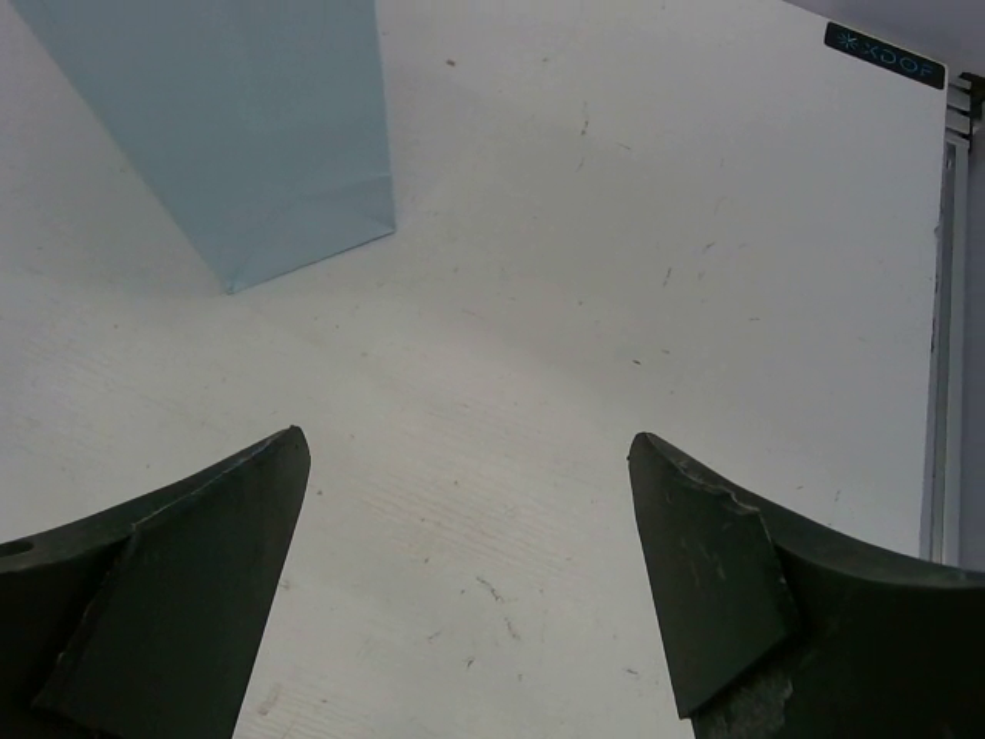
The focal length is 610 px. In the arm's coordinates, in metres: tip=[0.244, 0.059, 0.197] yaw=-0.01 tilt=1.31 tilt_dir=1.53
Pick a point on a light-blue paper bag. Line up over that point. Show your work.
Light-blue paper bag: pixel (243, 108)
Where the gripper would land: (438, 553)
Offset right in the image: about -0.095 m
Offset up in the image: about 0.164 m
Image right, in the arm's axes = (cos(yaw), sin(yaw)) = (cos(-0.01), sin(-0.01)) = (1.000, -0.010)
Image up, in the arm's axes = (-sin(yaw), cos(yaw)) = (0.010, 1.000)
Move = offset right * image right + offset up * image up = -0.095 * (1.000, -0.010) + 0.164 * (0.010, 1.000) = (-0.093, 0.165) m
New position = tip + move = (0.244, 0.059) + (-0.093, 0.165) = (0.151, 0.224) m
Length of the move = sqrt((-0.093)^2 + 0.165^2) = 0.189 m
Already lined up (within 0.02 m)? 0.189 >= 0.02, so no
